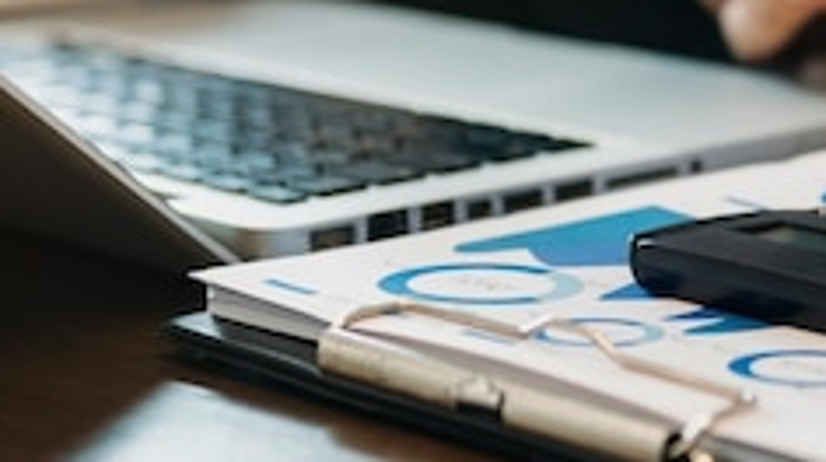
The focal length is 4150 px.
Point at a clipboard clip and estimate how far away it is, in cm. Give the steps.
Position in the image: (523, 397)
Opposite edges: (323, 334), (754, 404)
Span in the image = √((754 − 323)² + (404 − 334)²) = 437 px
Actual span ≈ 7.7 cm
Distance from the camera = focal length × actual span ÷ span in the image = 4150 × 7.7 ÷ 437 = 73.1 cm
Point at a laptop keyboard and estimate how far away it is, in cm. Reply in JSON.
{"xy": [250, 127], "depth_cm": 96.3}
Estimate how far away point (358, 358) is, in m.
0.754
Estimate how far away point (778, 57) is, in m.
1.088
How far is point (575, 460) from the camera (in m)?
0.716
